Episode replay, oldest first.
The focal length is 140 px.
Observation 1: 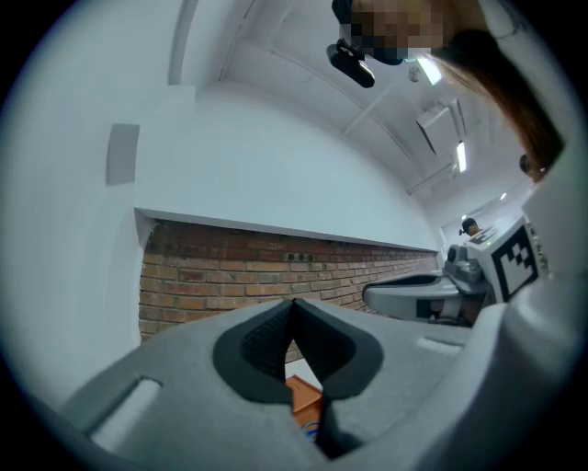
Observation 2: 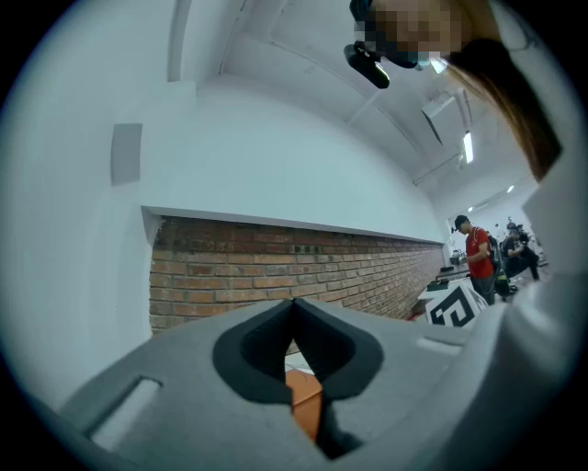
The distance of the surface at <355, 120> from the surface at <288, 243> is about 2245 millimeters.
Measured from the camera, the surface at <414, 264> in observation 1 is 1881 millimeters away.
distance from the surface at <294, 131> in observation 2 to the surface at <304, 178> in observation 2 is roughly 503 millimeters
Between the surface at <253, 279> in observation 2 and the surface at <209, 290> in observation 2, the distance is 204 millimeters.
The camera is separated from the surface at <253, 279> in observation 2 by 635 millimeters.
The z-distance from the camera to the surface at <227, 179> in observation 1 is 589 millimeters.
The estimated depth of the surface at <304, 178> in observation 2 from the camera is 804 millimeters.
